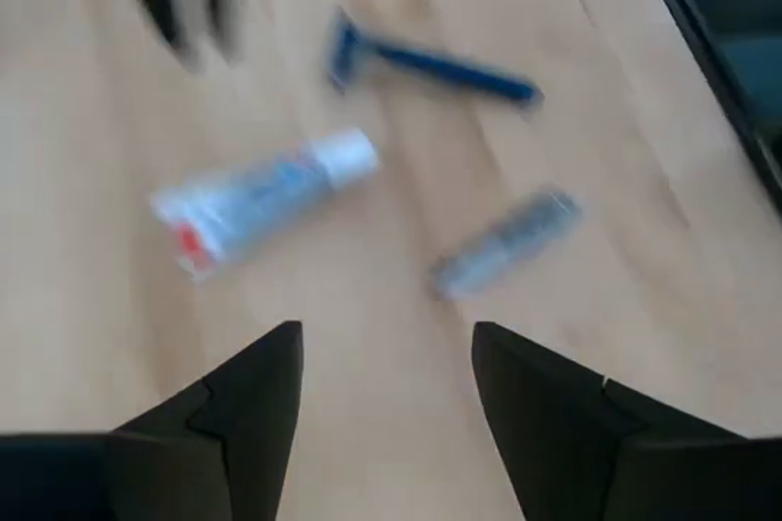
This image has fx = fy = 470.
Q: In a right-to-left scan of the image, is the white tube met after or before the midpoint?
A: after
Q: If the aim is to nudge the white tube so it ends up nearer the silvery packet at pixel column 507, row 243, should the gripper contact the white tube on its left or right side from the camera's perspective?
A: left
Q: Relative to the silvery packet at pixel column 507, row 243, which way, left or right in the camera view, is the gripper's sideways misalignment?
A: left
